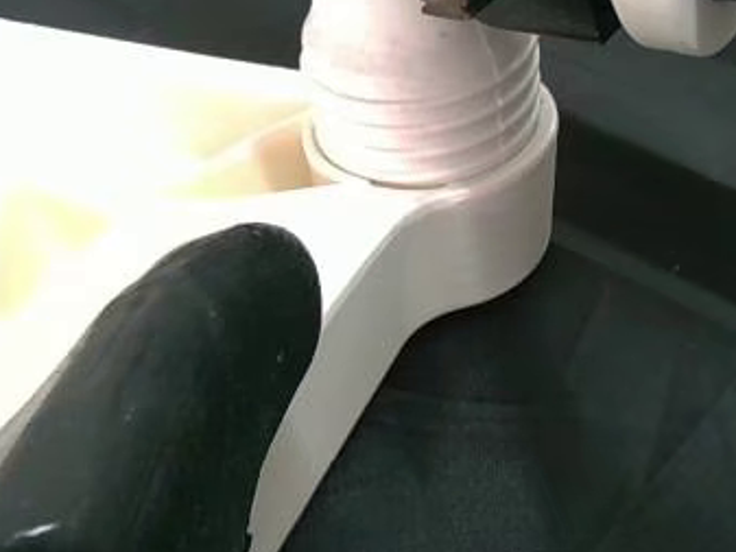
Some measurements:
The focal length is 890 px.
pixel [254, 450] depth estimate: 0.085 meters.
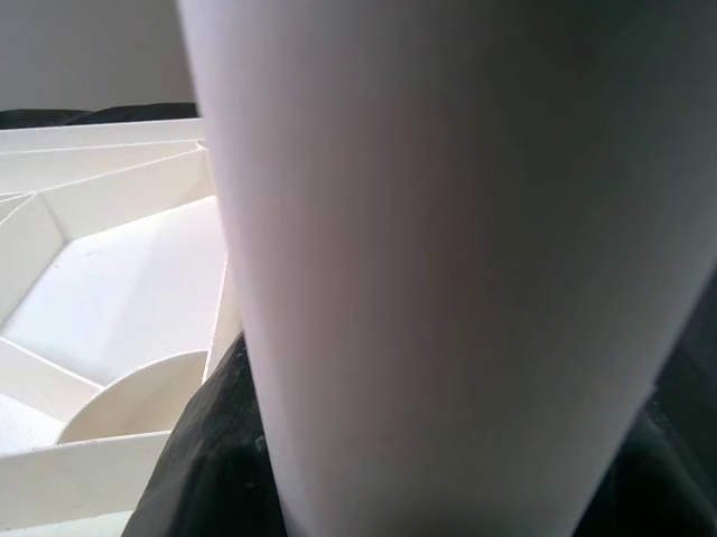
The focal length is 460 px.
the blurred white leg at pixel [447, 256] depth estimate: 0.049 meters.
